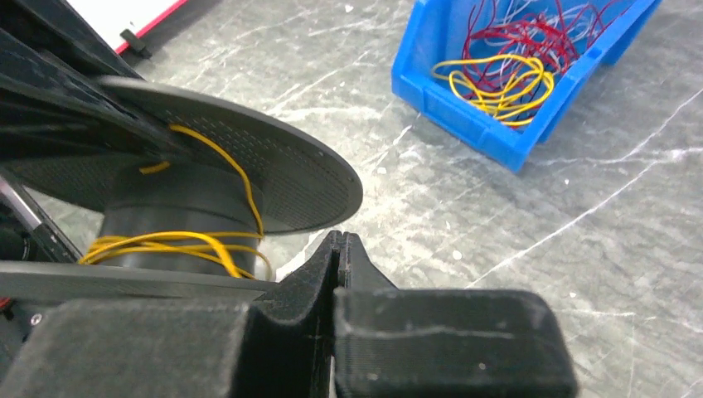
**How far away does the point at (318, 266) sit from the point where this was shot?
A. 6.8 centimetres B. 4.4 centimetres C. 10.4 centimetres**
C

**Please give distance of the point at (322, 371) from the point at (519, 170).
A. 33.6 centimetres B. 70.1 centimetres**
A

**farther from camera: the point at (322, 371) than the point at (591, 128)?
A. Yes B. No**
B

